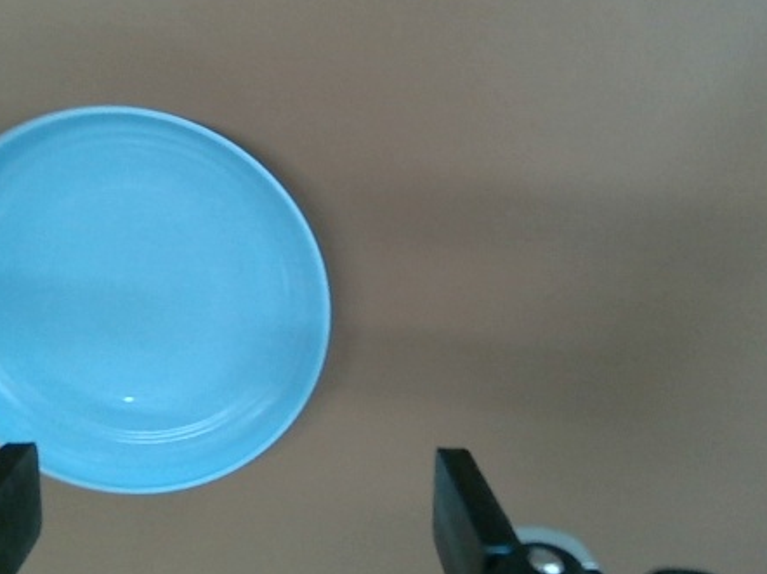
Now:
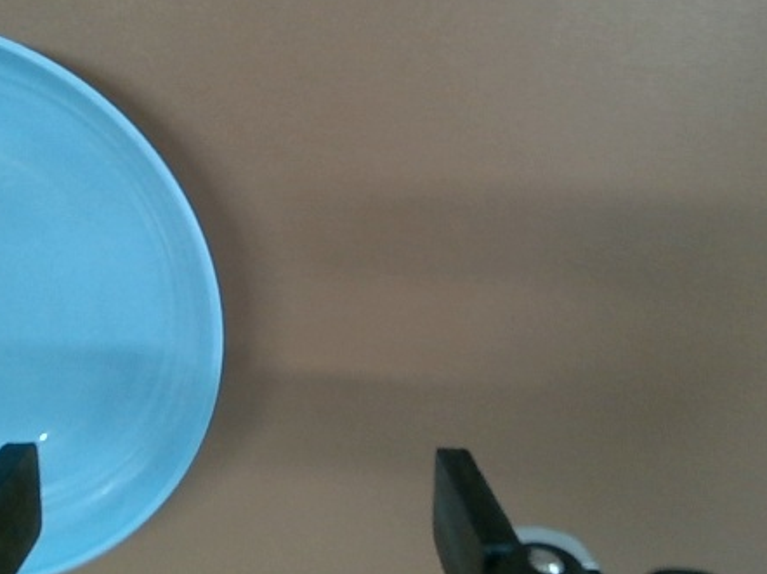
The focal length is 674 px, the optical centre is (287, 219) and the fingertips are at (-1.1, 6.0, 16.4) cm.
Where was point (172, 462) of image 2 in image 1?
[300, 394]
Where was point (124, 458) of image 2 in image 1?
[264, 393]
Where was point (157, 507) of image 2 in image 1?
[286, 428]
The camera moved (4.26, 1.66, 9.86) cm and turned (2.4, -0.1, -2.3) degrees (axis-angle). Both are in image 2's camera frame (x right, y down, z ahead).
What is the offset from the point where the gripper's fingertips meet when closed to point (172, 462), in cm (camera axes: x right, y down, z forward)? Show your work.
Match in image 1: (300, 394)
Lens distortion: small
Corrected for the turn = (300, 394) rotated by (-2.4, 0.1, 2.3) degrees = (294, 425)
Shift in x = 294 - 172 = 122 px
Pixels from centre = 294 - 287 = 7 px
Depth = (focal length × move right - pixels from centre × move ahead) / shift = (674 × 4.26 - 7 × 9.86) / 122 = (2871.24 - 69.02) / 122 = 2802.22 / 122 = 23.0 cm
Right of the camera = (x - centre x) × depth / focal length = (172 - 287) × 23.0 / 674 = -3.9 cm
Down from the camera = (y - centre y) × depth / focal length = (462 - 219) × 23.0 / 674 = 8.3 cm
From the fingertips = (right, down, depth) - fingertips = (-3.9, 8.3, 23.0) - (-1.1, 6.0, 16.4) = (-2.8, 2.3, 6.6) cm
Would the fingertips close on that exact spot? no
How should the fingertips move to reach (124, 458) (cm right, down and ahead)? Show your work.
Match in image 1: (264, 393)
Lens distortion: small
Corrected for the turn = (264, 393) rotated by (-2.4, 0.1, 2.3) degrees = (257, 422)
Shift in x = 257 - 124 = 133 px
Pixels from centre = 257 - 287 = -30 px
Depth = (focal length × move right - pixels from centre × move ahead) / shift = (674 × 4.26 - (-30) × 9.86) / 133 = (2871.24 - (-295.8)) / 133 = 3167.04 / 133 = 23.8 cm
Right of the camera = (x - centre x) × depth / focal length = (124 - 287) × 23.8 / 674 = -5.8 cm
Down from the camera = (y - centre y) × depth / focal length = (458 - 219) × 23.8 / 674 = 8.4 cm
From the fingertips = (right, down, depth) - fingertips = (-5.8, 8.4, 23.8) - (-1.1, 6.0, 16.4) = (-4.7, 2.4, 7.4) cm
Would the fingertips close on that exact spot? no
